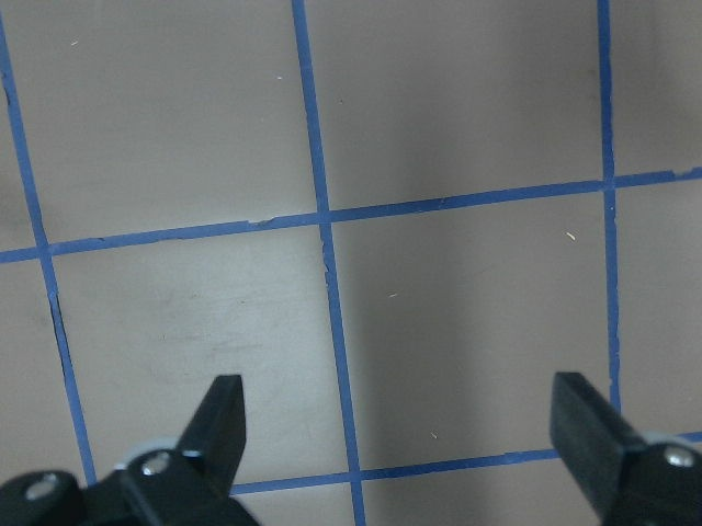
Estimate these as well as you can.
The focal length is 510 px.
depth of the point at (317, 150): 42.1 centimetres.
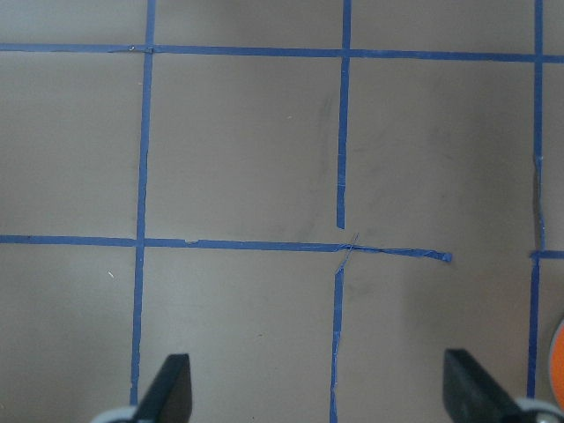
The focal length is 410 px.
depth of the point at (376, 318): 49.7 centimetres.
